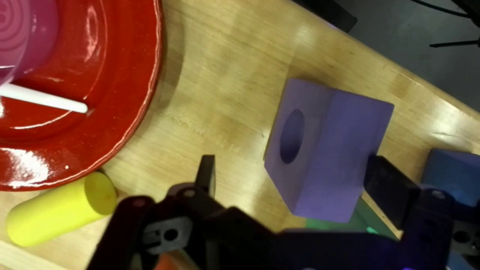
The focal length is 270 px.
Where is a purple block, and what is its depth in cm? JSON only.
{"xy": [330, 124], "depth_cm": 14.7}
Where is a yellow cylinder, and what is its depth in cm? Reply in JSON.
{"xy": [74, 204], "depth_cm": 20.9}
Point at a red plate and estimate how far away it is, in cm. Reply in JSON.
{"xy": [59, 143], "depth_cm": 21.9}
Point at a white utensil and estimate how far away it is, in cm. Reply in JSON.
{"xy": [12, 91], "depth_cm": 20.8}
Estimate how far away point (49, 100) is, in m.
0.211
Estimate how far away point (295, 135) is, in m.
0.192
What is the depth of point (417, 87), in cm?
21.7
